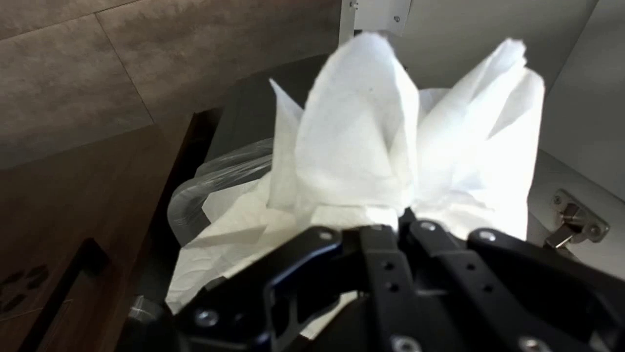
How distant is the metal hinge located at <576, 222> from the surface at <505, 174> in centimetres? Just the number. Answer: 21.8
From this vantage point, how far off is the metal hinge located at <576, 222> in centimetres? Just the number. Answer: 31.1
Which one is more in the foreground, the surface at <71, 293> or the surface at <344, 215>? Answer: surface at <344, 215>
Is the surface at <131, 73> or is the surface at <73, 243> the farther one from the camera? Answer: surface at <131, 73>
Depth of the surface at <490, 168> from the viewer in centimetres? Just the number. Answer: 15.1
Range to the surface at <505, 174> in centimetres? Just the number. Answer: 15.3
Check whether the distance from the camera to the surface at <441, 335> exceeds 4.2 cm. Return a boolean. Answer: true
